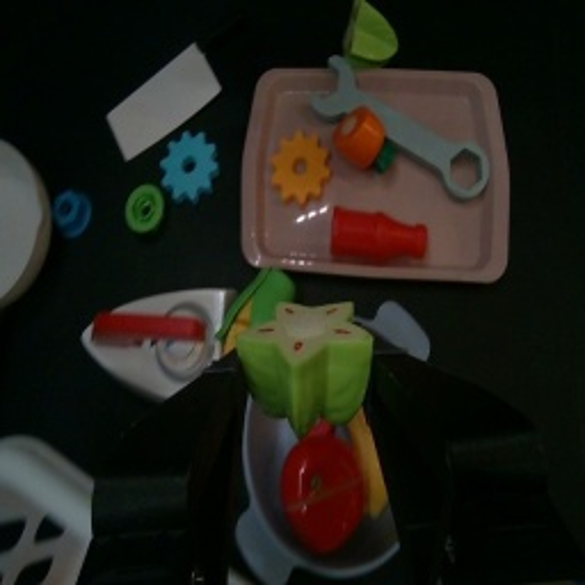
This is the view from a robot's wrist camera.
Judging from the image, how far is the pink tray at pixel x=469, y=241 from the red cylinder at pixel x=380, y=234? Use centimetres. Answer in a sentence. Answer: A straight line from the pink tray at pixel x=469, y=241 to the red cylinder at pixel x=380, y=234 would be 8.1 cm long.
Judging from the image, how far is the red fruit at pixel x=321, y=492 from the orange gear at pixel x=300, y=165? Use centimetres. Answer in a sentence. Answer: A straight line from the red fruit at pixel x=321, y=492 to the orange gear at pixel x=300, y=165 would be 20.2 cm long.
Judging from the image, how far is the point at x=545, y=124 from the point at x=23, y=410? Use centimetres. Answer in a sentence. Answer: A straight line from the point at x=545, y=124 to the point at x=23, y=410 would be 48.7 cm long.
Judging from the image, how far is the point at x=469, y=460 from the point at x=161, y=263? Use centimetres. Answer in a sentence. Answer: A straight line from the point at x=469, y=460 to the point at x=161, y=263 would be 28.9 cm long.
